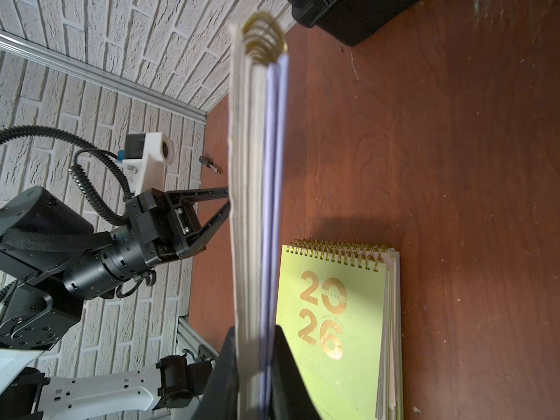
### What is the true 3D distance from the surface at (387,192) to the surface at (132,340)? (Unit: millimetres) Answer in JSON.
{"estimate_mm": 855}

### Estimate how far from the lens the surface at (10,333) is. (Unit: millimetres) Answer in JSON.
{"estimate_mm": 215}

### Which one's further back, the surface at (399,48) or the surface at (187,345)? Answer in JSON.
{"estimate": "surface at (187,345)"}

